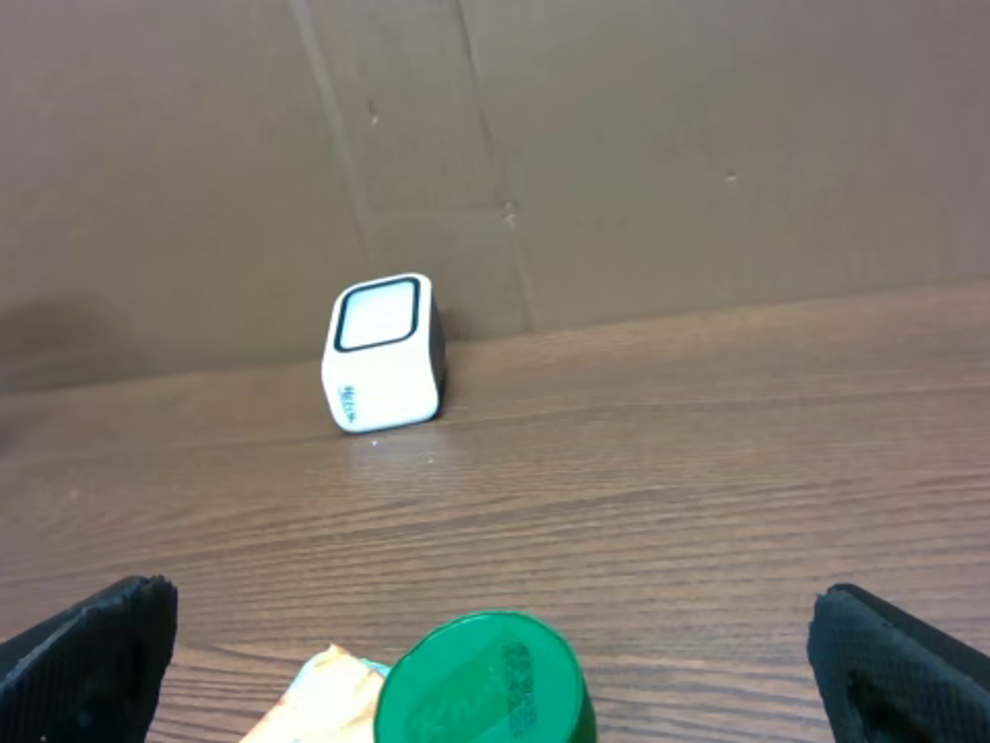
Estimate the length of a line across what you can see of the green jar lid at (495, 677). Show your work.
Real span ≈ 6.2 cm
Edge pixels: (388, 677), (582, 677)
Apparent span = 582 − 388 = 194 px
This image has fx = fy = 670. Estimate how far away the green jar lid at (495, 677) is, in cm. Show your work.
Depth = focal length × real span ÷ apparent span = 670 × 6.2 ÷ 194 = 21.4 cm
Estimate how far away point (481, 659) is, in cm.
21.2
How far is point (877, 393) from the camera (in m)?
0.43
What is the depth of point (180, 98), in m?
0.63
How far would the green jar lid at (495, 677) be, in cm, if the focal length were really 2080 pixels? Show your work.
Depth = focal length × real span ÷ apparent span = 2080 × 6.2 ÷ 194 = 66.5 cm
